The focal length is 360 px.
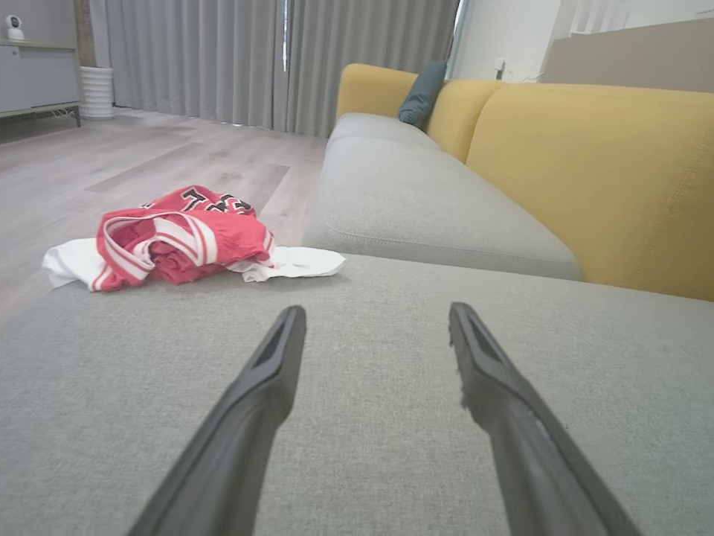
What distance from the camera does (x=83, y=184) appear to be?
1615mm

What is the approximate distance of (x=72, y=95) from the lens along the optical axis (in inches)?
96.79

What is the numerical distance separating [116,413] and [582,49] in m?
1.85

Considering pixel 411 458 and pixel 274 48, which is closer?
pixel 411 458

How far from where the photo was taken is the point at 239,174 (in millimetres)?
2102

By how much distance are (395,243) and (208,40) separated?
11.816 ft

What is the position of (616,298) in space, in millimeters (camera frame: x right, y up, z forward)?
(352, -40, 469)

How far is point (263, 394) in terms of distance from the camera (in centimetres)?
7.6

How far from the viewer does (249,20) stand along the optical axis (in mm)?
3267

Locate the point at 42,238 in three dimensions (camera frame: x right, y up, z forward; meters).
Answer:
(-0.992, 0.093, 1.164)

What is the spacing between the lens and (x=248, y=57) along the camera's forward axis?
133.85 inches

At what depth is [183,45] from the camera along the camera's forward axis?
10.969 ft

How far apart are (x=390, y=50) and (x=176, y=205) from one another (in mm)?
3585

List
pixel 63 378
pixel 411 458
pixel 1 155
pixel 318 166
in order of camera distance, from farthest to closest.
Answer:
pixel 318 166 → pixel 1 155 → pixel 63 378 → pixel 411 458

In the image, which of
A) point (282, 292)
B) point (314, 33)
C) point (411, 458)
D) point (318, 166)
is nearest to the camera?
point (411, 458)

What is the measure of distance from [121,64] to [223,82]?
3.012ft

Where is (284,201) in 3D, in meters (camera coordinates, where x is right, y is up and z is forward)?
(-0.349, 0.322, 1.798)

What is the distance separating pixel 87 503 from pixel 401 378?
204mm

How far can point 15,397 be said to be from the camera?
9.32 inches

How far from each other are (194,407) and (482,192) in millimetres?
925

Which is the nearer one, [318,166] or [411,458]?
[411,458]

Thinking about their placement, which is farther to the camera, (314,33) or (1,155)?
(314,33)

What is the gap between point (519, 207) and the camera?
97.2 cm
